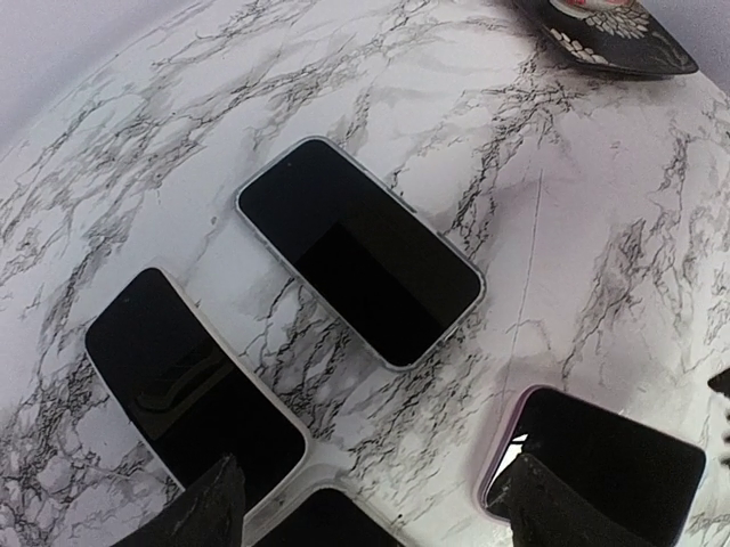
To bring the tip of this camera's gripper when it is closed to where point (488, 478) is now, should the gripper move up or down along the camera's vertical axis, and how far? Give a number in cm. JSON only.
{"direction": "down", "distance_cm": 5.1}

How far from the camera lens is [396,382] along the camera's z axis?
19.9cm

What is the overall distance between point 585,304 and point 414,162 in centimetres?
14.2

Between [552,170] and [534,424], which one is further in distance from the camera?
[552,170]

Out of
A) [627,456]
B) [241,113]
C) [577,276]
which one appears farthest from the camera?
[241,113]

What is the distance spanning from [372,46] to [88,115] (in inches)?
10.90

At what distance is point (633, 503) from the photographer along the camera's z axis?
0.513 ft

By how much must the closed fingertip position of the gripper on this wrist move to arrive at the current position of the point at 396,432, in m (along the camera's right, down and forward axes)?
(0.012, 0.026, 0.097)

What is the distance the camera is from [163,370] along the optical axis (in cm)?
18.9

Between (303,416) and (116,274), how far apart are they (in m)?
0.160

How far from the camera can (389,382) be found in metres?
0.199

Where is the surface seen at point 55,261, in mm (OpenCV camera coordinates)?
(-244, -15, 227)

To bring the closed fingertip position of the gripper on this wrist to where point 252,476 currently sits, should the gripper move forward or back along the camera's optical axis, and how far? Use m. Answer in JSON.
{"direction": "forward", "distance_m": 0.079}

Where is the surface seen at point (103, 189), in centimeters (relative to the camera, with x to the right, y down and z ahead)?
(-21.1, -7.2, 24.6)

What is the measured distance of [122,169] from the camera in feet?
0.826

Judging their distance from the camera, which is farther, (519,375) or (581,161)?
(581,161)

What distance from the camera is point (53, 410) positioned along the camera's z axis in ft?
0.626

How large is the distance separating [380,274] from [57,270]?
243mm

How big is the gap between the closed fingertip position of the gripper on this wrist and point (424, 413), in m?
0.105

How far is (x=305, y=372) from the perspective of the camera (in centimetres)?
20.2

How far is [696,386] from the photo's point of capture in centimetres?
18.9

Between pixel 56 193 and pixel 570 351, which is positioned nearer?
pixel 570 351

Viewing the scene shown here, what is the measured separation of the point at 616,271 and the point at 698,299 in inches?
3.11

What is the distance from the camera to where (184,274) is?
0.726 feet

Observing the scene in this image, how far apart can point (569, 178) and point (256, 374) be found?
24.0 centimetres

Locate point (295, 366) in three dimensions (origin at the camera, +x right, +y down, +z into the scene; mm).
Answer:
(-41, 46, 202)

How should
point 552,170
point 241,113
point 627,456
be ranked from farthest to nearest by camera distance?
point 241,113, point 552,170, point 627,456
